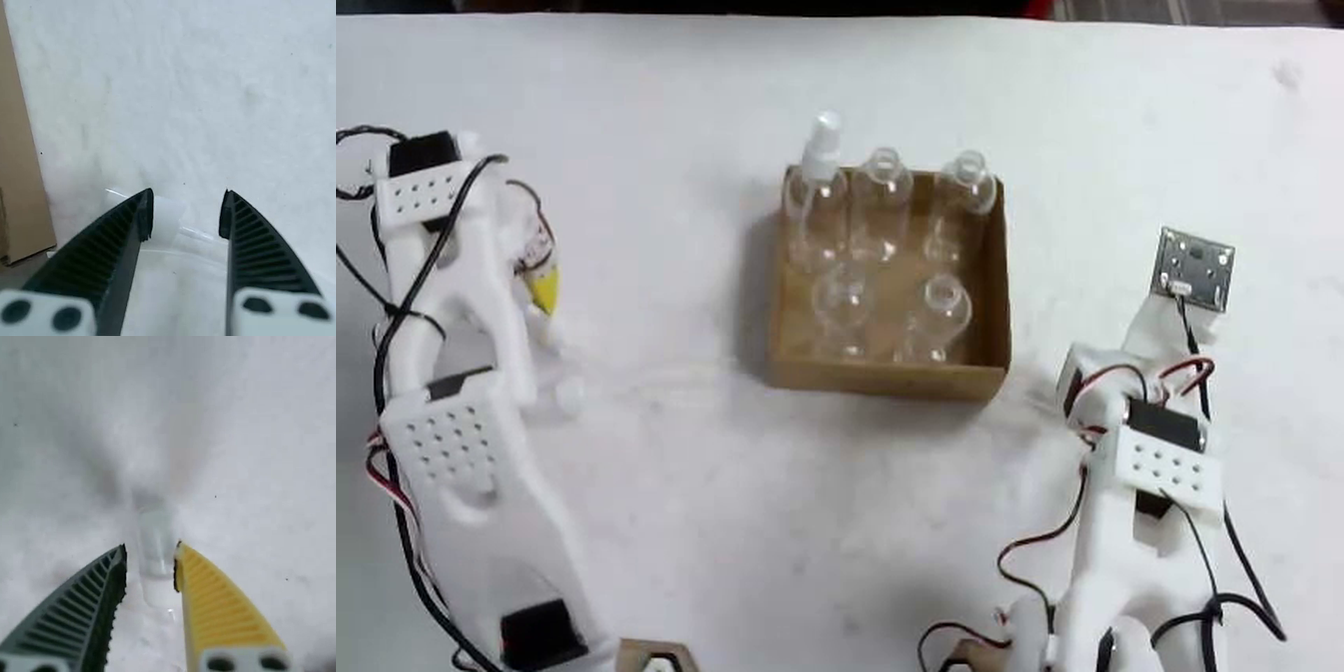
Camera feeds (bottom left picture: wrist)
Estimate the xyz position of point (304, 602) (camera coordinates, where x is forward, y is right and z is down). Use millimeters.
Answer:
(168, 70, 51)

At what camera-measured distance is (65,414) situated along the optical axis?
0.12m

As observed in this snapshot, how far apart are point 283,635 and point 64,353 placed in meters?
0.18

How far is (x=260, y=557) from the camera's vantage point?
6.00 inches

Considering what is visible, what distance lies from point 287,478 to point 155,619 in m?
0.10

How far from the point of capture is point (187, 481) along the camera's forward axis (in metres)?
0.13

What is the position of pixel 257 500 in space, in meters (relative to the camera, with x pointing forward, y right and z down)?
(0.138, 0.038, -0.002)

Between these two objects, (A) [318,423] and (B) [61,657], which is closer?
(B) [61,657]

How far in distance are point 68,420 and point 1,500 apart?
0.05m

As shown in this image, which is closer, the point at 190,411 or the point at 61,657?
the point at 61,657

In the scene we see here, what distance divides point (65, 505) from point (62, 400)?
43 millimetres

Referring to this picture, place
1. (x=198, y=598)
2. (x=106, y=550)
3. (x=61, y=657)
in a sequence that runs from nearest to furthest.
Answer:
(x=61, y=657), (x=198, y=598), (x=106, y=550)

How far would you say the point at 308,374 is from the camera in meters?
0.12

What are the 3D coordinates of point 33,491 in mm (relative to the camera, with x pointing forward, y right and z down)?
(130, -57, -5)

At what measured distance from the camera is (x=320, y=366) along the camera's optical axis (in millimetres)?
115

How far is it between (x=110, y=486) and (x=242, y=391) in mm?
63

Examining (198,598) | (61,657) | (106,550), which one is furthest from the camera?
(106,550)

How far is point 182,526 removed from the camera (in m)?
0.14

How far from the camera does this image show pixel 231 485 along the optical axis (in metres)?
0.13

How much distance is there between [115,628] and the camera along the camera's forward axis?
16.9cm

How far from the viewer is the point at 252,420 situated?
122 millimetres

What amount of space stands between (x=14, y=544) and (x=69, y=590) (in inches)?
2.32
